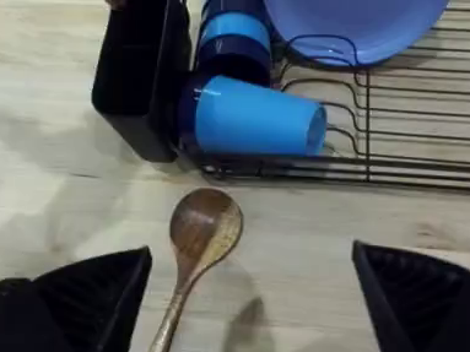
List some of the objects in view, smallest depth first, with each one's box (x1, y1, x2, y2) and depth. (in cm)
- blue cup: [178, 75, 328, 156]; 39.3 cm
- blue cup: [196, 0, 272, 86]; 41.7 cm
- blue plate: [265, 0, 449, 66]; 47.2 cm

